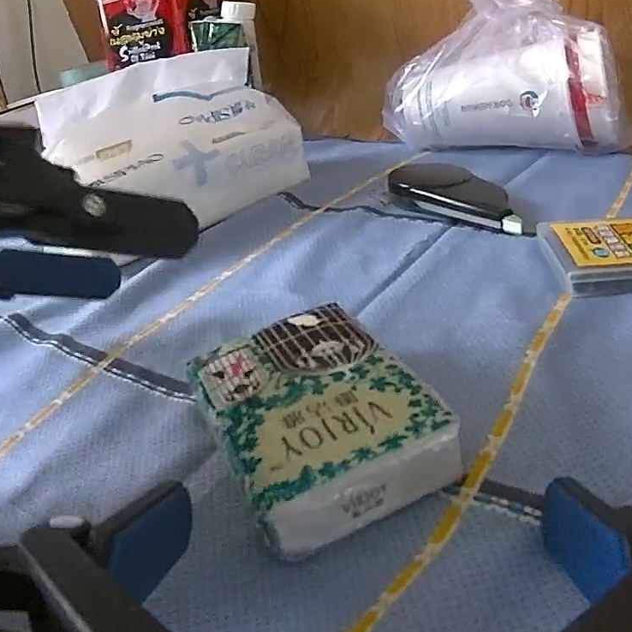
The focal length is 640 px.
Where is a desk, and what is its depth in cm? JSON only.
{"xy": [551, 200], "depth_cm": 34.1}
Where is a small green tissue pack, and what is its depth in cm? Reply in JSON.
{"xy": [329, 419], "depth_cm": 16.5}
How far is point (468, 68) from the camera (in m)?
0.417
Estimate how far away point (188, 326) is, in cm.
26.3
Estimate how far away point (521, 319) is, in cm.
23.5
